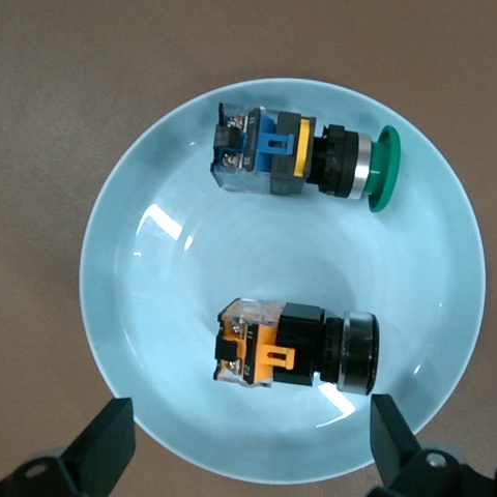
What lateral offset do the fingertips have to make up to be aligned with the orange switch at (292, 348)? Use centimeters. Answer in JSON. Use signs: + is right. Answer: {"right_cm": 1.6}
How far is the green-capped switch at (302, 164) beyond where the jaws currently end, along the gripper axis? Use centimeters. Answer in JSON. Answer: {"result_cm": 0.8}
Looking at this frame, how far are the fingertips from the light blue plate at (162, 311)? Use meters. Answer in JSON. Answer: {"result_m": 0.067}
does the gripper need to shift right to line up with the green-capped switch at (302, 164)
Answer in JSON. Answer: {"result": true}
